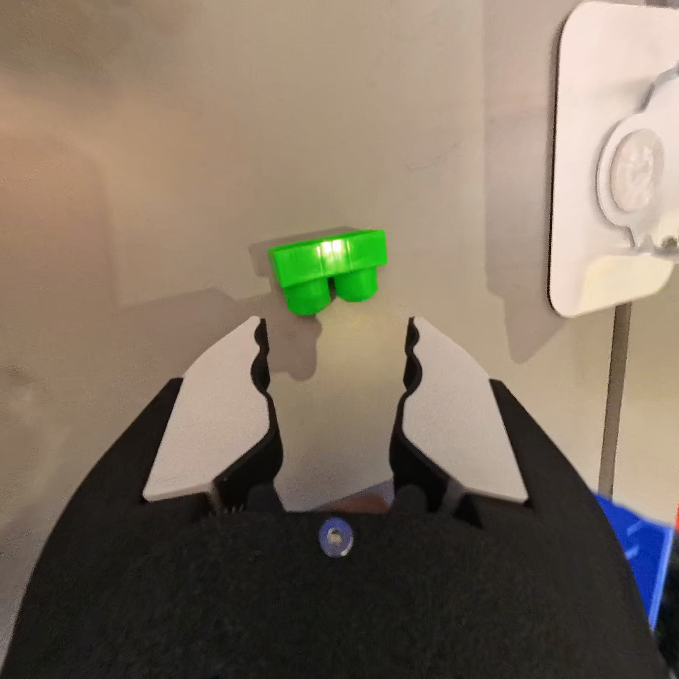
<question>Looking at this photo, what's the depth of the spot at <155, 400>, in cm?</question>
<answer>Looks like 8.0 centimeters.</answer>
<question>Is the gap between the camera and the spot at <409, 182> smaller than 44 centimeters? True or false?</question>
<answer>true</answer>
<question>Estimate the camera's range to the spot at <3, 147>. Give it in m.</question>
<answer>Maybe 0.129 meters.</answer>
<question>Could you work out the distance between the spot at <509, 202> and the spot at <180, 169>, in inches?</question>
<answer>They're about 9.0 inches apart.</answer>
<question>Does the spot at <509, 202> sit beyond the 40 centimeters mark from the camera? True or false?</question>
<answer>false</answer>
